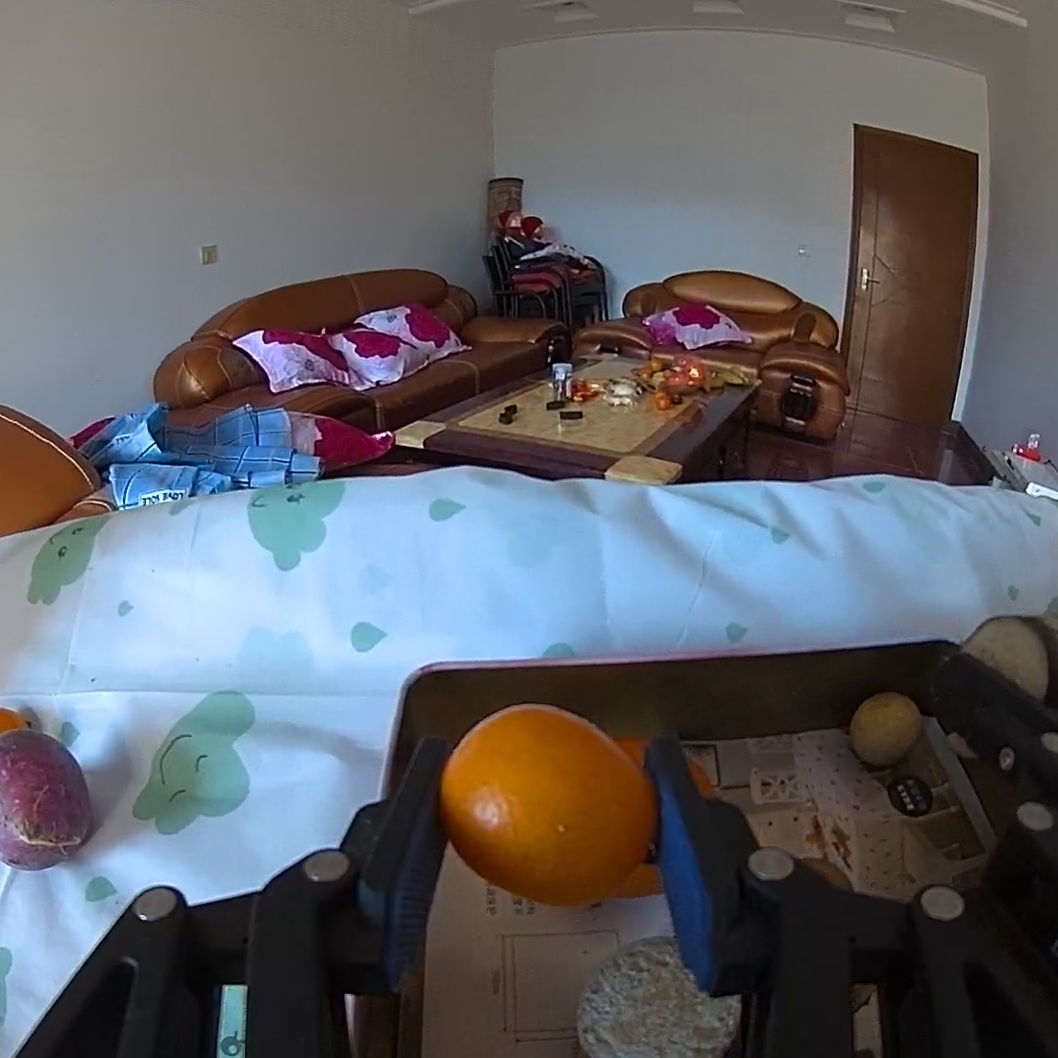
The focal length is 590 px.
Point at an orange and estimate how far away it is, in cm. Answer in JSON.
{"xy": [546, 809], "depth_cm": 9.0}
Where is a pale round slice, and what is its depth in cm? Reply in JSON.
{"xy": [648, 1030], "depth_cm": 9.6}
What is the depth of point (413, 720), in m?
0.168
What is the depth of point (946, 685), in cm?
12.4
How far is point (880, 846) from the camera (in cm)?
16.2
